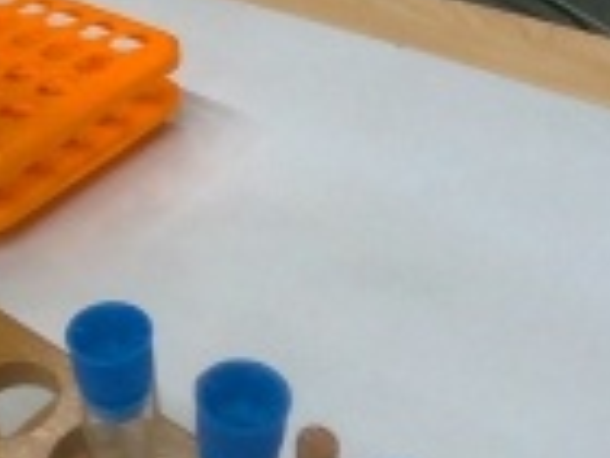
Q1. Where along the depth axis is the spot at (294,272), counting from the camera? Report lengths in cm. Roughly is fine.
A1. It's about 37 cm away.

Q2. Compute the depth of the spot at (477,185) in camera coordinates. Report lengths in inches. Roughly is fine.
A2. Around 16 in.

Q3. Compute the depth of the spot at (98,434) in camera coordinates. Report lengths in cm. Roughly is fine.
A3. Roughly 18 cm.

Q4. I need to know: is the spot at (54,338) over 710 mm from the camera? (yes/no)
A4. no

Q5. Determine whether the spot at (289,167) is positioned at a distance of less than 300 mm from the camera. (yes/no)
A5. no

